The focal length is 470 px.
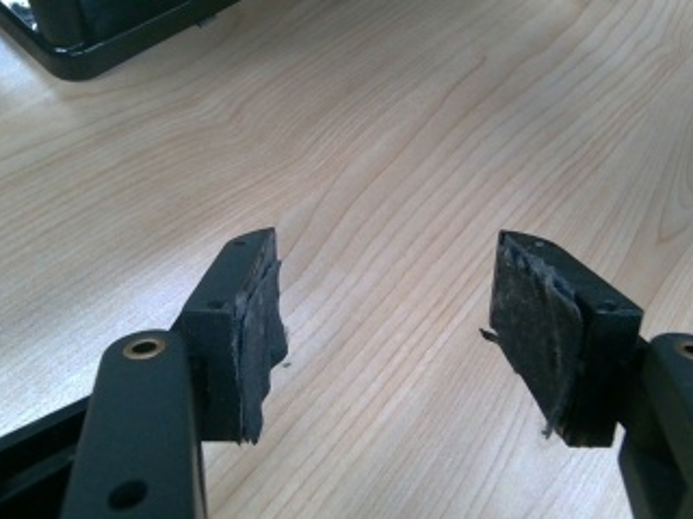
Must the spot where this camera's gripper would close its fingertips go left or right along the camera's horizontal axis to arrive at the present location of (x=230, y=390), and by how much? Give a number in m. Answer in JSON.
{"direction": "left", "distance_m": 0.027}

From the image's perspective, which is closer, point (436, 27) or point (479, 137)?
point (479, 137)

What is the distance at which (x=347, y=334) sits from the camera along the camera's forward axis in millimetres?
171

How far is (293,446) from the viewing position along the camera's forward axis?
15.1cm

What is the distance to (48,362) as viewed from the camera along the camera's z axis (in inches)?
5.63

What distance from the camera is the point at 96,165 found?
173 millimetres

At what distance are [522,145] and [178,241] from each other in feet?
0.556

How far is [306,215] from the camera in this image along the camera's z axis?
187 millimetres

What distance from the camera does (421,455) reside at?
0.161 m

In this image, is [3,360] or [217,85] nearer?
[3,360]

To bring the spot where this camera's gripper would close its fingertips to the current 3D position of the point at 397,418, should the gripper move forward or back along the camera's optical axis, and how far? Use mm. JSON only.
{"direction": "forward", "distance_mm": 51}

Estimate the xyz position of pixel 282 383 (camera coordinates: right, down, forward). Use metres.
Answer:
(-0.022, 0.042, 0.159)

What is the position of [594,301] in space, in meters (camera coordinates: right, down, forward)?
(0.039, 0.007, 0.074)

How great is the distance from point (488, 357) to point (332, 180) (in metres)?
0.095

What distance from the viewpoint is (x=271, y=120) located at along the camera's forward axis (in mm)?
202

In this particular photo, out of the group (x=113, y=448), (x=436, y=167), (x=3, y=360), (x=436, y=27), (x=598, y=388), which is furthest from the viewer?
(x=436, y=27)

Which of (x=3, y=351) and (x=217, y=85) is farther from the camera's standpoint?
(x=217, y=85)

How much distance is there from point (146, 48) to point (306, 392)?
16.0 centimetres

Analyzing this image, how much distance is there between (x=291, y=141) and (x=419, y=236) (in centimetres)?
6.8

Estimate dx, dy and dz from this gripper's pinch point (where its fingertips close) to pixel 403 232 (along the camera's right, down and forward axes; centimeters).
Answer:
(1.5, -1.8, 8.2)

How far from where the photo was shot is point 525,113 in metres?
0.244

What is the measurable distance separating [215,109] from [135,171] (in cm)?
4.4

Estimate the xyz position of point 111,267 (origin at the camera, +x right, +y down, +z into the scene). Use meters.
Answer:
(-0.081, 0.003, 0.159)

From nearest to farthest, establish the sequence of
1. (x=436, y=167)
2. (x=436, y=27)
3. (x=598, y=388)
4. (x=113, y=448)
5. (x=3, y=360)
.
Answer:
(x=113, y=448), (x=598, y=388), (x=3, y=360), (x=436, y=167), (x=436, y=27)

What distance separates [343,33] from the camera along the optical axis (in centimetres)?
23.4

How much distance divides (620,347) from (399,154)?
0.499ft

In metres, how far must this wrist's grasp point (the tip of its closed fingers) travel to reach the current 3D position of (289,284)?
0.068
